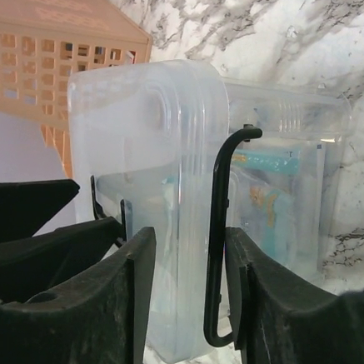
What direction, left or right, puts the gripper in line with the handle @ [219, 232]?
right
